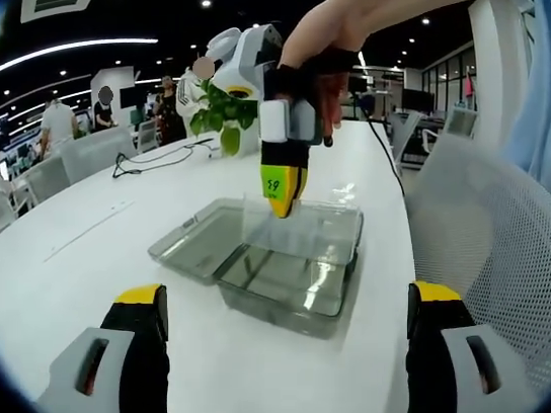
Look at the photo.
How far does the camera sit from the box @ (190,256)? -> 23.5 cm.
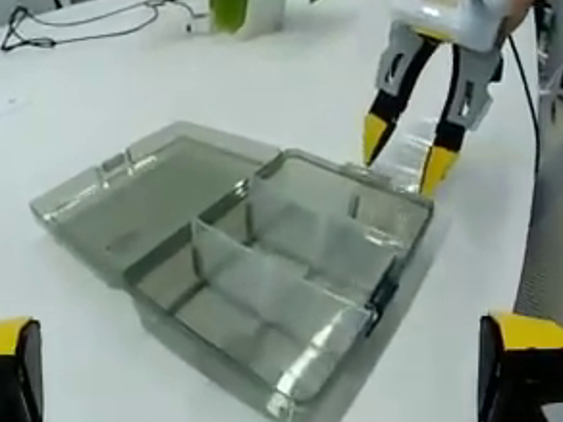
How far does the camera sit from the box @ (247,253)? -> 21.0 cm.
